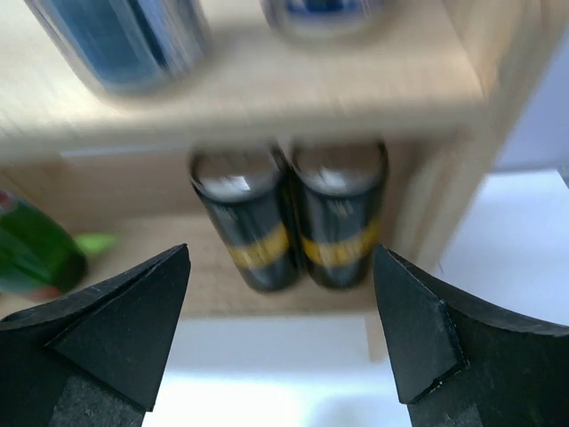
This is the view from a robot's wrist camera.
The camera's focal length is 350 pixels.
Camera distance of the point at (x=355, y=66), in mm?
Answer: About 127 millimetres.
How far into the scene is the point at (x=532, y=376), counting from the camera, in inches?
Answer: Estimated at 2.1 inches.
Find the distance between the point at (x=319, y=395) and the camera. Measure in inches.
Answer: Somewhere near 17.5 inches.
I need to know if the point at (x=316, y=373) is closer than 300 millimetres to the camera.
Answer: no
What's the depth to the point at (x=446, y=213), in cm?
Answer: It's about 17.3 centimetres away.
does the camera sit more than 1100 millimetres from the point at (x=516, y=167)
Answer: no
